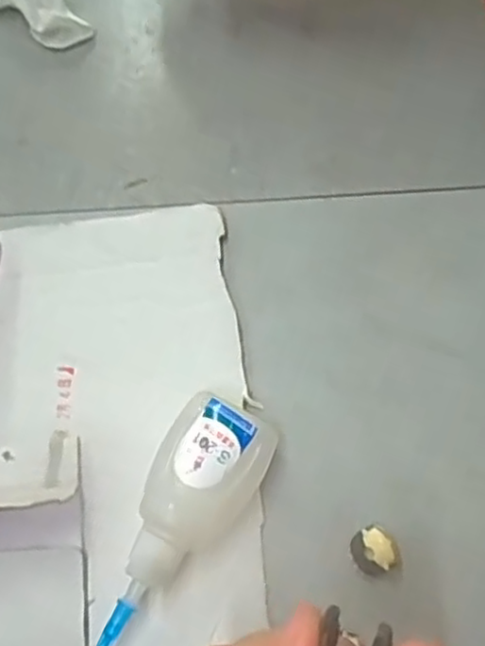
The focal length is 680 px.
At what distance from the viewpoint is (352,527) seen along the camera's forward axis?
0.245 metres

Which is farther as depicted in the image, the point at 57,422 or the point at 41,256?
the point at 41,256

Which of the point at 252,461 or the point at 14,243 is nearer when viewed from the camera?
the point at 252,461

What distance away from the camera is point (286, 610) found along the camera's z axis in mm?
231

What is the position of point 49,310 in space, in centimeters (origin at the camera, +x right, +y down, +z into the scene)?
(-7.8, -0.5, 27.3)

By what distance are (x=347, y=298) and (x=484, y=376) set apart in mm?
62

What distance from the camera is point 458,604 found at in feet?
0.774

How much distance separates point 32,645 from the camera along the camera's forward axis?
0.224m

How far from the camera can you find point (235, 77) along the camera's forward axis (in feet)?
1.059

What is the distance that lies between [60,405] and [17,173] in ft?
0.369

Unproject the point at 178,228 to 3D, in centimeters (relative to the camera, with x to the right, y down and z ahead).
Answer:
(-2.7, -4.0, 28.7)

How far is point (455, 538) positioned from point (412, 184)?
15.1 cm

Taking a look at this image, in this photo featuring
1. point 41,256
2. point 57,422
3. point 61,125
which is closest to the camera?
point 57,422

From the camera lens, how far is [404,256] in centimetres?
28.5

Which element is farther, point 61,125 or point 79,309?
point 61,125

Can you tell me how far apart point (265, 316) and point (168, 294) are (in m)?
0.040

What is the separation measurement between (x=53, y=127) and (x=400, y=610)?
0.251 meters

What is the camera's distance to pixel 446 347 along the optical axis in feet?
0.886

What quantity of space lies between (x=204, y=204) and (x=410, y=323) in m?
0.101

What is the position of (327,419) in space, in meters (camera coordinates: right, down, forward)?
(0.033, 0.037, 0.259)

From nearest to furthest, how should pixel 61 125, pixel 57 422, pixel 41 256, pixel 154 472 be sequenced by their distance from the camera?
1. pixel 154 472
2. pixel 57 422
3. pixel 41 256
4. pixel 61 125

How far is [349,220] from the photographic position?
0.292m

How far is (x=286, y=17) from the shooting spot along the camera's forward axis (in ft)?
1.085
